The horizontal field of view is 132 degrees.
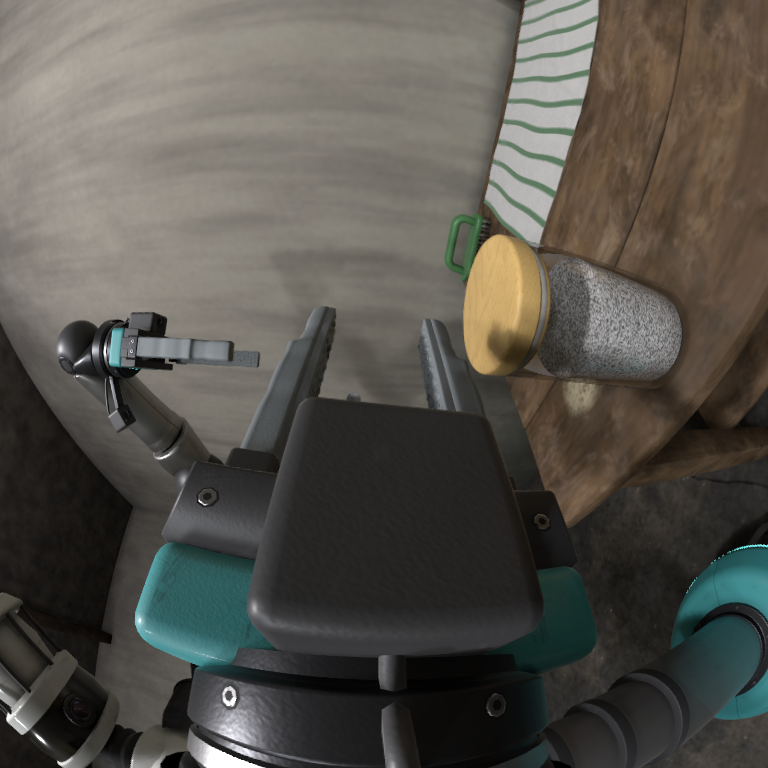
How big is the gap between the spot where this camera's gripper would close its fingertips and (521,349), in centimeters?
8.8

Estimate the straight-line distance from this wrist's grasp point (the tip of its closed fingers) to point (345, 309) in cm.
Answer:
78.6

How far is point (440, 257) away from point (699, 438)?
71.8 centimetres

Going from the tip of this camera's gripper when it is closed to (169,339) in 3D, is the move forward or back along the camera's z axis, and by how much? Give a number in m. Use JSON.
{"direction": "forward", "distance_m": 0.088}

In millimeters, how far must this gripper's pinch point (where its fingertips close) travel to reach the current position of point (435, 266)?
739

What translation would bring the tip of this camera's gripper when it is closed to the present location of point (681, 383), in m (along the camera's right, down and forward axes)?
(0.254, 0.028, 0.037)

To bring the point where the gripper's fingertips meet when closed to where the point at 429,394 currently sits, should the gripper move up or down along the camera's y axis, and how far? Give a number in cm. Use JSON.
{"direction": "down", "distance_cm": 3.3}

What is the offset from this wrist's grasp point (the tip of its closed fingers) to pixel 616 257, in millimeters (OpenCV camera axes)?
(255, -109, 117)

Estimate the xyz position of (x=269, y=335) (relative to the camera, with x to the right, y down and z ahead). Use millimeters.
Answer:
(-351, -149, 975)

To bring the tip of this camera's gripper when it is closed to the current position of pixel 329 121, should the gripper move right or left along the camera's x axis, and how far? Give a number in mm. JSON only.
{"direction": "left", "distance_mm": 116}

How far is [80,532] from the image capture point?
1347mm

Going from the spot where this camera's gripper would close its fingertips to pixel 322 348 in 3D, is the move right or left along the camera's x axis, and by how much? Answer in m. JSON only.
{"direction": "left", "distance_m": 0.021}

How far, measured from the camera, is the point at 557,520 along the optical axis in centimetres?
6.1

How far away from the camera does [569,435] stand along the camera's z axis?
0.366 m

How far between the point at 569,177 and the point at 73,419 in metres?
2.212

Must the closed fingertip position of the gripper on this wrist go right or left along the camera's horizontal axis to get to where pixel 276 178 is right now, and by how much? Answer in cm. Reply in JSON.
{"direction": "left", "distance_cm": 24.9}

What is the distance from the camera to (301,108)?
0.538 metres

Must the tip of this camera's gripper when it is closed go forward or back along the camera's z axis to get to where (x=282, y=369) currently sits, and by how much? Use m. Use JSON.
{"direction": "back", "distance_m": 0.056}

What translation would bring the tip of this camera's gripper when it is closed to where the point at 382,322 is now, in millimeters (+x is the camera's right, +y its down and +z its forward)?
(-1, -150, 792)

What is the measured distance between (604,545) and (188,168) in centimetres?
185.3
